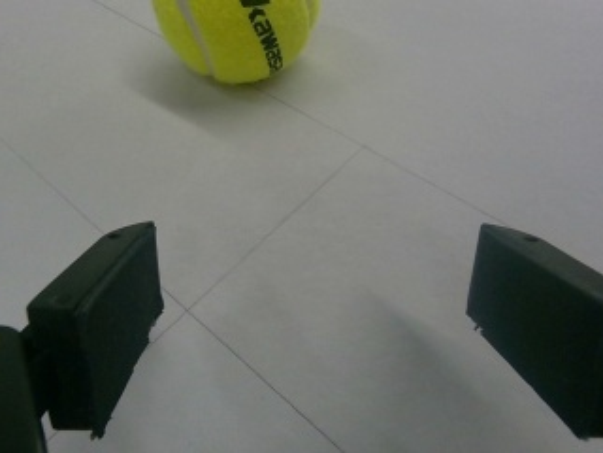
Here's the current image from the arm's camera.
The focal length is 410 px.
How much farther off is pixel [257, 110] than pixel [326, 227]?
around 3.3cm
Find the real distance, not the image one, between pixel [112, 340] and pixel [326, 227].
around 8.5cm
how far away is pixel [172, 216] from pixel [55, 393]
around 8.2cm
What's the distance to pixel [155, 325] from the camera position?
around 11.7cm
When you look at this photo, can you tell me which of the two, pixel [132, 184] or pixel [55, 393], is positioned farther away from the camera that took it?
pixel [132, 184]
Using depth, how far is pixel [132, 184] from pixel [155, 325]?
around 5.8cm
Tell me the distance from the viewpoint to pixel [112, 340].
around 7.0cm
